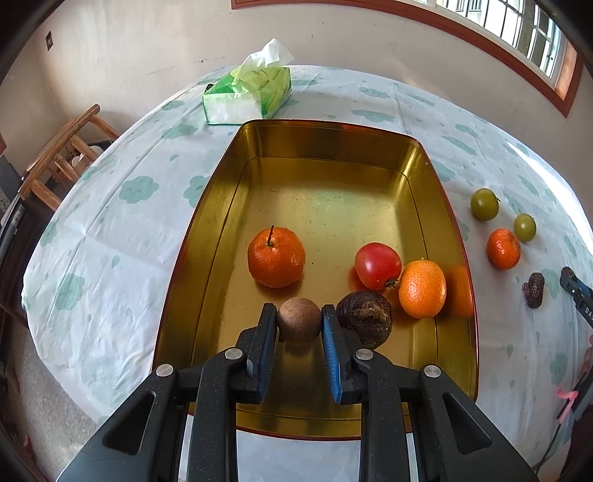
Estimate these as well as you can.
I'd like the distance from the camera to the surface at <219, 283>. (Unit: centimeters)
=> 16.2 cm.
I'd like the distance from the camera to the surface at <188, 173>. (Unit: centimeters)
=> 22.7 cm.
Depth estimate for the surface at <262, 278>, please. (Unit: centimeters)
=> 14.3 cm.
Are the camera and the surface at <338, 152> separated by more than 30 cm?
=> No.
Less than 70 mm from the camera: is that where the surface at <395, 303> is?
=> No.
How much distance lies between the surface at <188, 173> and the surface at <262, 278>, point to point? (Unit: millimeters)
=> 168 mm.
